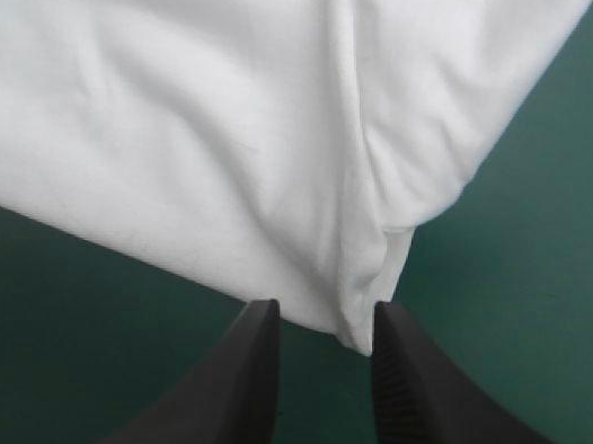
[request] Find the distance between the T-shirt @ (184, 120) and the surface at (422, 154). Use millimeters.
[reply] Estimated: 81 mm.
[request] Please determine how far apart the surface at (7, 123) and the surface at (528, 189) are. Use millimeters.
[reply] 179 mm or so.
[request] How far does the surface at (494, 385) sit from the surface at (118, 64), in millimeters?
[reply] About 168 mm.
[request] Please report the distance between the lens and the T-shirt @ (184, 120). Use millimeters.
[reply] Estimated at 191 mm.
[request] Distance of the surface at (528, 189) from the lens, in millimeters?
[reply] The camera is 180 mm from the surface at (528, 189).
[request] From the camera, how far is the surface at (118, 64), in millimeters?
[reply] 191 mm, roughly.
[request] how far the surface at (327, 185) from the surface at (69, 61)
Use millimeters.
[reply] Looks like 98 mm.
